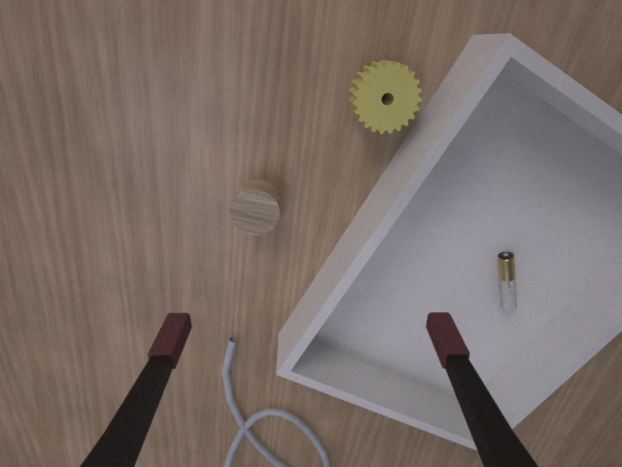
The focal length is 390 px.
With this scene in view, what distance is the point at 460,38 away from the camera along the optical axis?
21.1 cm

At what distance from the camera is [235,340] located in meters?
0.30

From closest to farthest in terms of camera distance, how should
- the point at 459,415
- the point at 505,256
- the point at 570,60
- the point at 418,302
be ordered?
1. the point at 570,60
2. the point at 505,256
3. the point at 418,302
4. the point at 459,415

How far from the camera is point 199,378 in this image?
314 millimetres

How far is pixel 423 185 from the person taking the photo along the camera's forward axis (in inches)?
9.62

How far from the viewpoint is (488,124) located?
22.9 centimetres

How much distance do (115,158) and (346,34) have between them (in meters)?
0.15

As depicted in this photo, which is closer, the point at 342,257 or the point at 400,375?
the point at 342,257

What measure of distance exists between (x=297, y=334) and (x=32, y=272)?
18.6 cm

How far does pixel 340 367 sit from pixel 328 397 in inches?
2.18

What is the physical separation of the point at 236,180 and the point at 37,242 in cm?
14.0

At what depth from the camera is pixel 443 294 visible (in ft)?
0.92

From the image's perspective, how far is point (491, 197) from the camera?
0.25 m

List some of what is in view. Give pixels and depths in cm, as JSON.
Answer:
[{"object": "battery", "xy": [507, 280], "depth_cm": 26.5}, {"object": "tray", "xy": [452, 237], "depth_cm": 26.1}, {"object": "gear", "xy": [394, 101], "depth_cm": 20.5}]

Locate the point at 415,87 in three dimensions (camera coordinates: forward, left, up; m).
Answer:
(0.202, -0.054, 0.076)

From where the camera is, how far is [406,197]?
8.16 inches

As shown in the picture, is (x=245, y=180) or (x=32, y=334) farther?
(x=32, y=334)

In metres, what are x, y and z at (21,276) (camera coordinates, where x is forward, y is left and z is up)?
(0.268, 0.198, -0.030)
